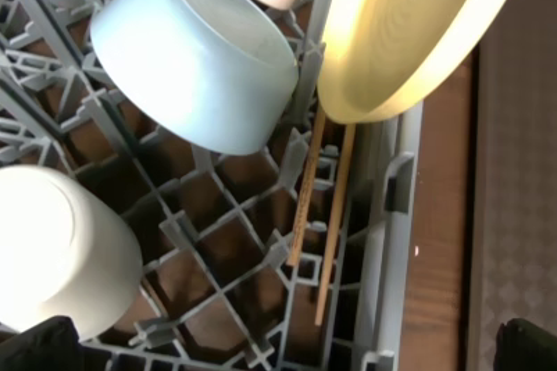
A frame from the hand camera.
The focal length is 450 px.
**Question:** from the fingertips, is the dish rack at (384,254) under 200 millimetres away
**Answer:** yes

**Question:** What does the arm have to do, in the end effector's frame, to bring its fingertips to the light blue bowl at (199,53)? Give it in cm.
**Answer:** left 3.9 centimetres / up 3.5 centimetres / forward 14.4 centimetres

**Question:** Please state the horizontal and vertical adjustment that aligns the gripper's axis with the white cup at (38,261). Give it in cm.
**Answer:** left 9.3 centimetres / down 3.0 centimetres

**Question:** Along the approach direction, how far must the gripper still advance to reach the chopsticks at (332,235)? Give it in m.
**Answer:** 0.178 metres

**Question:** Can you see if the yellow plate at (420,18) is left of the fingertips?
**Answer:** no

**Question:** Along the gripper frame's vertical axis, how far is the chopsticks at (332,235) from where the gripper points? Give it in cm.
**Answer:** down 8.6 centimetres

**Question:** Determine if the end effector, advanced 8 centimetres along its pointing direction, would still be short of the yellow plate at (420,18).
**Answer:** yes

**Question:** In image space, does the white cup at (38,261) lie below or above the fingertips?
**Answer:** above

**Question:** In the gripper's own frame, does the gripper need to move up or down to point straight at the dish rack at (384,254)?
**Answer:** down

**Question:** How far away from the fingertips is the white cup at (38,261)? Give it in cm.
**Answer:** 12.1 centimetres

